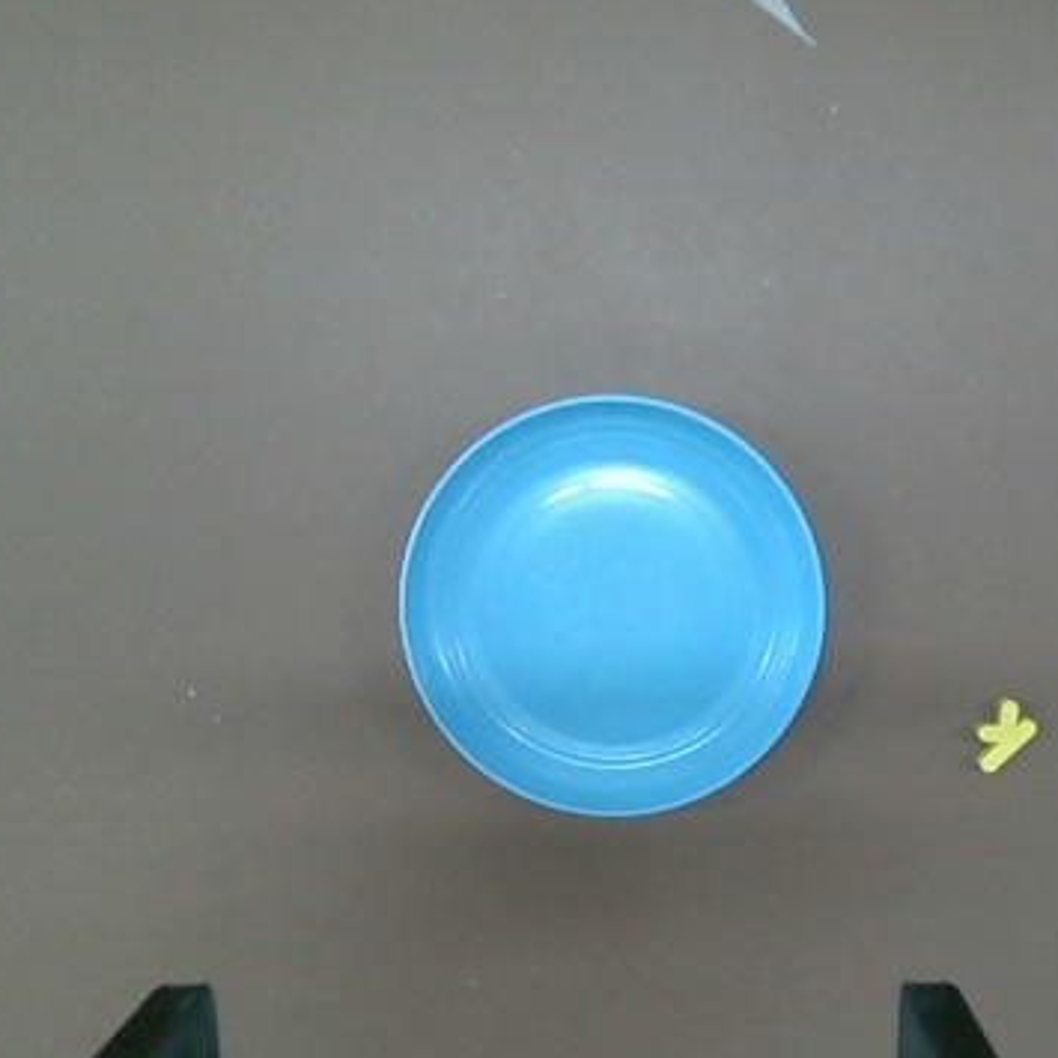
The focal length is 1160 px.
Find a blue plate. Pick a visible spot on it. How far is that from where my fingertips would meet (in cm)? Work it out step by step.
Where the fingertips would meet: pixel (562, 1010), depth ~ 16.4 cm
Blue plate: pixel (609, 576), depth ~ 55.4 cm
Forward = object depth - fingertip depth = 55.4 - 16.4 = 39.0 cm
Right of the fingertips ~ -0.2 cm
Down from the fingertips ~ -6.1 cm
Straight-line distance = sqrt(forward**2 + right**2 + down**2) = sqrt(39.0**2 + (-0.2)**2 + (-6.1)**2) = 39.5 cm
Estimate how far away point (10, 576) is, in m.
0.562
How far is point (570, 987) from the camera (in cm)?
58.2
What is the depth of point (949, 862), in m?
0.574
